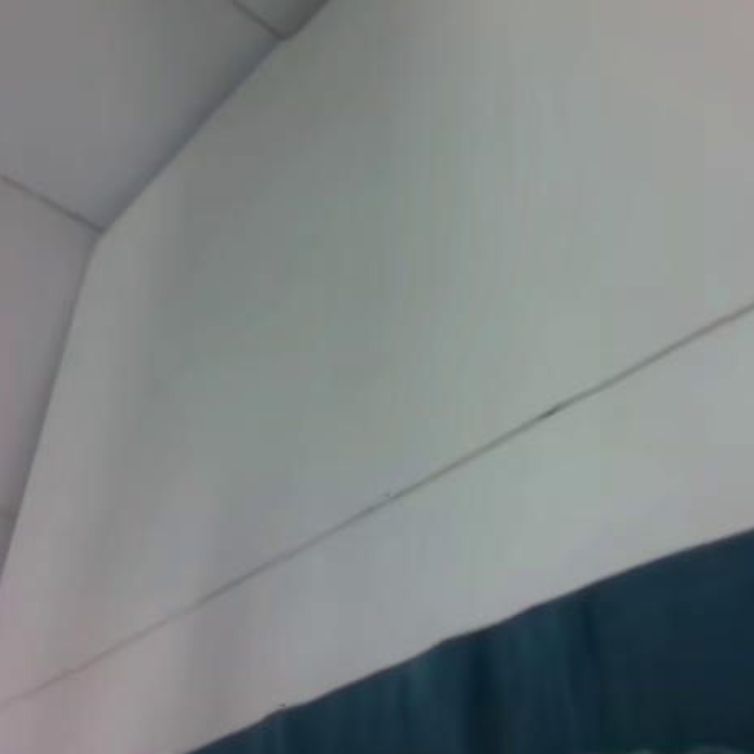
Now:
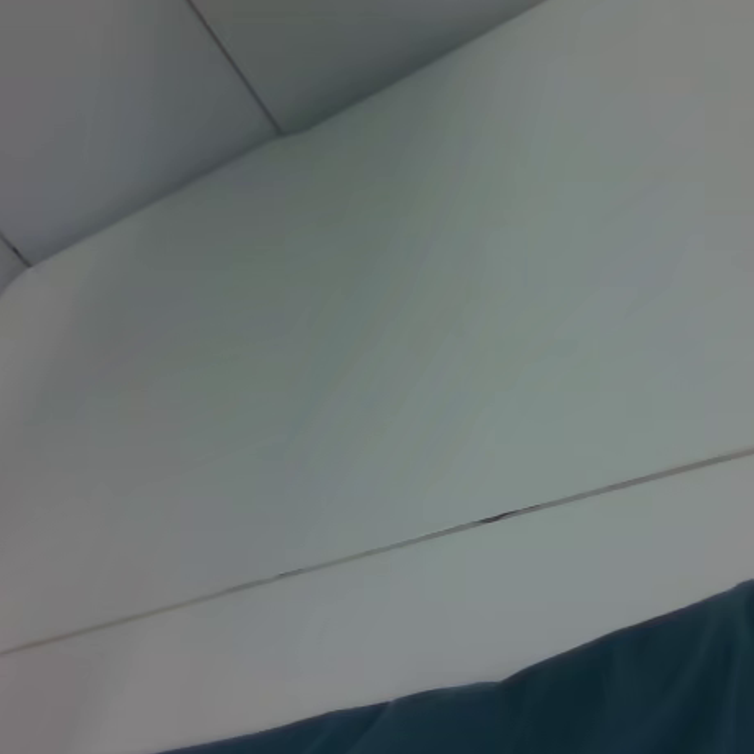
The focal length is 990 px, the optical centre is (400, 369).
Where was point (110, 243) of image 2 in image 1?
[165, 192]
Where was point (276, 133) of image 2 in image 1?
[277, 39]
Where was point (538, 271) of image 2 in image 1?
[544, 147]
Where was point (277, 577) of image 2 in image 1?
[391, 497]
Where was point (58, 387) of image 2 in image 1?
[165, 350]
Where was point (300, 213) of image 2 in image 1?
[321, 126]
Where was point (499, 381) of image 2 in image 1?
[532, 272]
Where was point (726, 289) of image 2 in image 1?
[715, 133]
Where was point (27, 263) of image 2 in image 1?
[100, 229]
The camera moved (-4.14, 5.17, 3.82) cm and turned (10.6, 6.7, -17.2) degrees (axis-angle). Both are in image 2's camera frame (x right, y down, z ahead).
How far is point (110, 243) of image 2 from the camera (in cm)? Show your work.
Match in image 1: (165, 192)
Lens distortion: small
Corrected for the turn = (165, 192) rotated by (-10.6, -6.7, 17.2) degrees = (84, 293)
Shift in y = 293 - 243 = 50 px
Pixels from centre = 293 - 369 = -76 px
Depth = (focal length × move down - pixels from centre × move ahead) / shift = (990 × 5.17 - (-76) × 3.82) / 50 = (5118.3 - (-290.32)) / 50 = 5408.62 / 50 = 108.2 cm
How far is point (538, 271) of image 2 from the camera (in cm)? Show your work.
Match in image 1: (544, 147)
Lens distortion: small
Corrected for the turn = (544, 147) rotated by (-10.6, -6.7, 17.2) degrees = (457, 366)
Shift in y = 366 - 271 = 95 px
Pixels from centre = 366 - 369 = -3 px
Depth = (focal length × move down - pixels from centre × move ahead) / shift = (990 × 5.17 - (-3) × 3.82) / 95 = (5118.3 - (-11.46)) / 95 = 5129.76 / 95 = 54.0 cm
